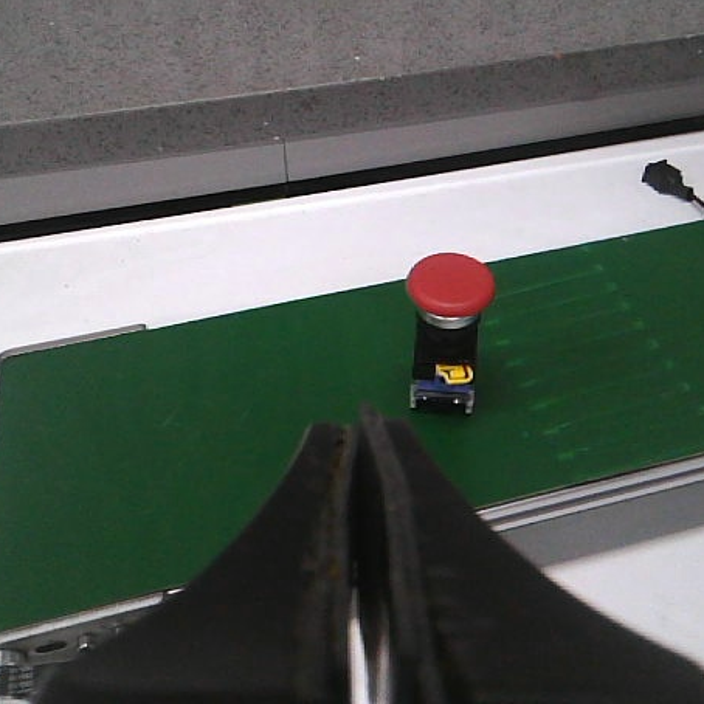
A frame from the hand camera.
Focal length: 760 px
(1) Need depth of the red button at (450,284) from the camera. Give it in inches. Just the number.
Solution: 12.7
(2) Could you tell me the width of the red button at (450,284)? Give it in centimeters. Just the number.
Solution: 3.7
